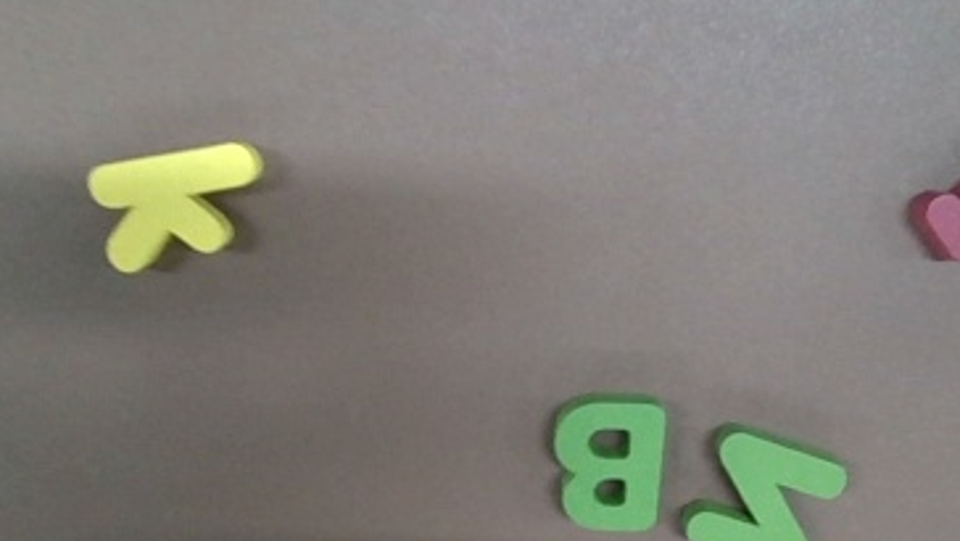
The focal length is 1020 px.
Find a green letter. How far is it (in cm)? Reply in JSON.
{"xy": [610, 436], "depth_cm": 23.5}
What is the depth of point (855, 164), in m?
0.22
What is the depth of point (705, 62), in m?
0.21
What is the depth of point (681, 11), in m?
0.21
